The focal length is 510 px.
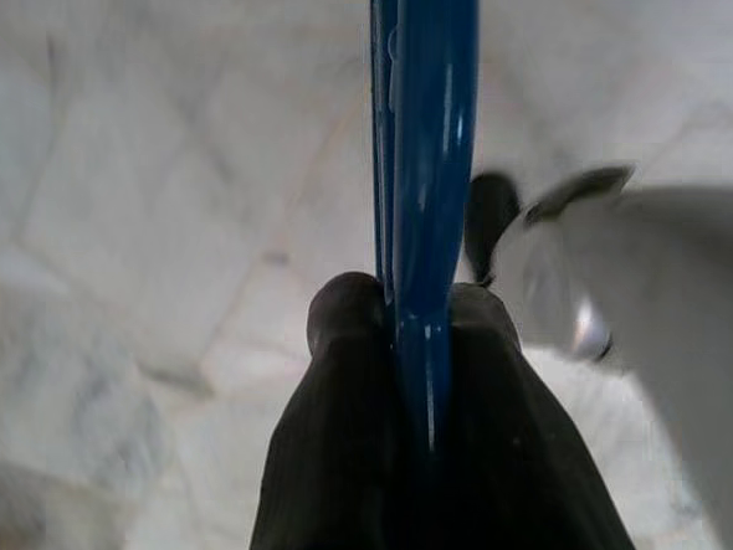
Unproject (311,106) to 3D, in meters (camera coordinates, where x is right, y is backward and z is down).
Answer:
(-0.064, -0.589, -0.197)

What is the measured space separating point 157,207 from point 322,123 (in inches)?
9.66

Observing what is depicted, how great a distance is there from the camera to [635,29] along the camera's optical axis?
0.515m

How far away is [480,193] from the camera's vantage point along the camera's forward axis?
0.576 metres

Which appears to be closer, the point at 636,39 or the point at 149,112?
the point at 636,39

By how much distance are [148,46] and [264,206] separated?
23.3 centimetres

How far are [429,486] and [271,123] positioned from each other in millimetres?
592

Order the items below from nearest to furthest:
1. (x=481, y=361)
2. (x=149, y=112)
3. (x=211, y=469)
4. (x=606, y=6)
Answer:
(x=481, y=361)
(x=606, y=6)
(x=149, y=112)
(x=211, y=469)

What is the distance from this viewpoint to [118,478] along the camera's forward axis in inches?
30.84

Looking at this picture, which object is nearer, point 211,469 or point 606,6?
point 606,6

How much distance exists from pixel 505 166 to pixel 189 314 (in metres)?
0.448

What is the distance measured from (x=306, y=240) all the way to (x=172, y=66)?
0.861ft

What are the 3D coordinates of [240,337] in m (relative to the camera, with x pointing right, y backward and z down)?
(-0.170, -0.677, 0.085)

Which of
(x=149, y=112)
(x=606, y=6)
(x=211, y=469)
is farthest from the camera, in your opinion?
(x=211, y=469)

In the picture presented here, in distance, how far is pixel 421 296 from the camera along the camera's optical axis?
0.065 meters

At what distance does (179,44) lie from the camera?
0.596m

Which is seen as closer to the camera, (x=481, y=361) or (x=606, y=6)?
(x=481, y=361)

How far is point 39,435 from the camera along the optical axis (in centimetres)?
79.4

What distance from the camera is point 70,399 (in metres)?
0.757

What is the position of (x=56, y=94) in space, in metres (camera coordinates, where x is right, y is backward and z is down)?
(-0.395, -0.641, -0.230)

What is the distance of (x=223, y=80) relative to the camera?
59.8 centimetres

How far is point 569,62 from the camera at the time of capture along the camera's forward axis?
1.744 ft

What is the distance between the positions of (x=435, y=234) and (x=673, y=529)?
0.788 meters
